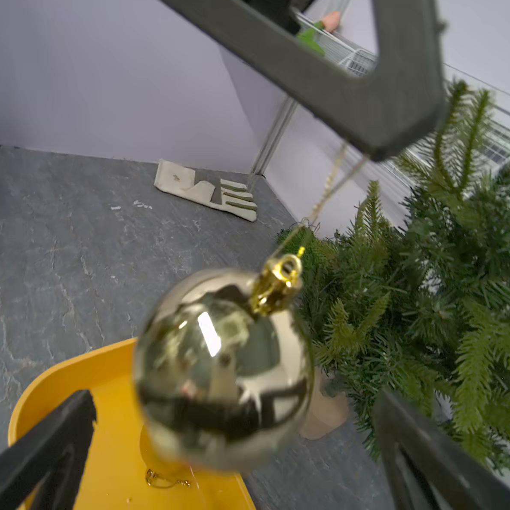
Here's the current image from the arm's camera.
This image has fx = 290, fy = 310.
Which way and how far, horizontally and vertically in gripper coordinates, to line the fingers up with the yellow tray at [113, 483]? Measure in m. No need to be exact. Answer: The gripper should go 0.12 m left and 0.24 m down.
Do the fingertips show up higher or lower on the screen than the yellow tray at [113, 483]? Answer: In the photo, the fingertips appear higher than the yellow tray at [113, 483].
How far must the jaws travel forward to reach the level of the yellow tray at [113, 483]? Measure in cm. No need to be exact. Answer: The yellow tray at [113, 483] is 9 cm ahead.
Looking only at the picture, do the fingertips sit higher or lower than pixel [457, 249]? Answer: The fingertips are lower in the picture.
